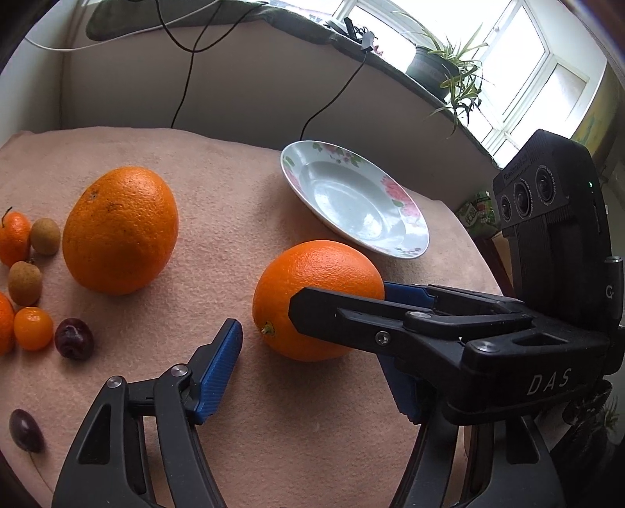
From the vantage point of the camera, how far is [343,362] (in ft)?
0.466

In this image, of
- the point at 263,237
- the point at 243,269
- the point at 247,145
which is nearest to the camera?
the point at 243,269

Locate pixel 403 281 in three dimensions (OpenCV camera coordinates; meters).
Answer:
(0.094, 0.022, 0.223)

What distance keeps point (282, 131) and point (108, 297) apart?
1.281ft

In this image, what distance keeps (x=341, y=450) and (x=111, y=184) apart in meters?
0.182

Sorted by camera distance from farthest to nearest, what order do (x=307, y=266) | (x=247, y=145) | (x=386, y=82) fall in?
(x=386, y=82), (x=247, y=145), (x=307, y=266)

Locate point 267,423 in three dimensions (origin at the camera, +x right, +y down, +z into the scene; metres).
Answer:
(-0.021, 0.083, 0.101)

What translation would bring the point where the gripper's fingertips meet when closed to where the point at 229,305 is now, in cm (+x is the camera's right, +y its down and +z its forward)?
(-4.7, -0.8, 0.6)

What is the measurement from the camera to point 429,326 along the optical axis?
59mm

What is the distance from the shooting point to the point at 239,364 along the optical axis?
0.381 feet

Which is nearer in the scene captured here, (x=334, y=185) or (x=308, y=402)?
(x=308, y=402)

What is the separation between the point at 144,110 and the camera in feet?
0.885

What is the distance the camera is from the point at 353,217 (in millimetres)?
249

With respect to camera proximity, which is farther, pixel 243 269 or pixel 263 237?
pixel 263 237

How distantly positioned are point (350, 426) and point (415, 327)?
95 millimetres

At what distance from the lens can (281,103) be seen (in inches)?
13.61

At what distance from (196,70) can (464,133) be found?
2.082ft

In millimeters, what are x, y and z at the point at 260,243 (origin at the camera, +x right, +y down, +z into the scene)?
(-35, -12, 177)

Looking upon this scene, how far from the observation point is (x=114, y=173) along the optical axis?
0.278 ft

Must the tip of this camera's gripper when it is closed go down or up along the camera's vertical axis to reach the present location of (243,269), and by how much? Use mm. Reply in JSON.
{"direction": "up", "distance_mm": 28}

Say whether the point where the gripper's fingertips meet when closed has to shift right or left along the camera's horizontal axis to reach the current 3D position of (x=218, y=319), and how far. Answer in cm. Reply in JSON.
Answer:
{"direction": "left", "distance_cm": 5.1}

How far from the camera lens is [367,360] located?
14.9 centimetres

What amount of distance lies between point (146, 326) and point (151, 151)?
0.175 m

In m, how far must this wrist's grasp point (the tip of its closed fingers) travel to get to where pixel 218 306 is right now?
0.053

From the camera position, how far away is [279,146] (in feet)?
1.355

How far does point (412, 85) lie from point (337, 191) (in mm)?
344

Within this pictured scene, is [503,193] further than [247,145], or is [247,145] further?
[247,145]
